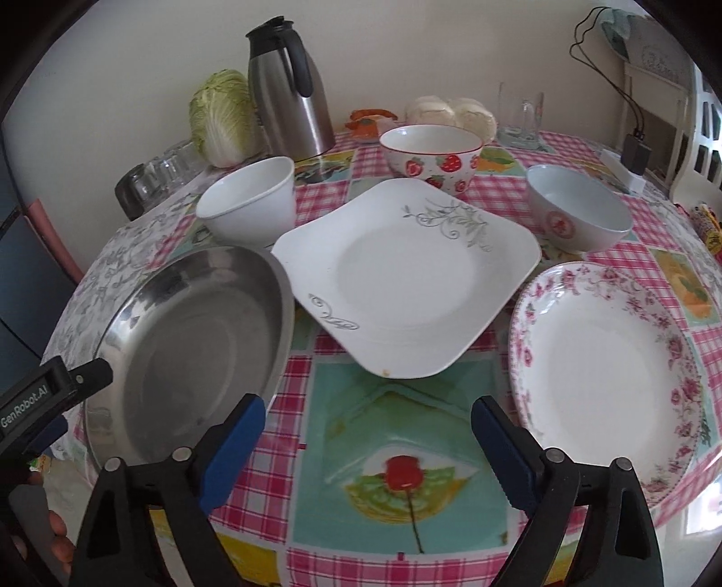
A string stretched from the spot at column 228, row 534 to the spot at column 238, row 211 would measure 24.1 cm.
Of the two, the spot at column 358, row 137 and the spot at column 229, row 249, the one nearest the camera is the spot at column 229, row 249.
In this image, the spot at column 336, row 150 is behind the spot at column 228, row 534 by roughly 29.8 cm.
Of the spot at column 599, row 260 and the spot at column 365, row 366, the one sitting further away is the spot at column 599, row 260.
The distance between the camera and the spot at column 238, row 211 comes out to 20.9 cm.
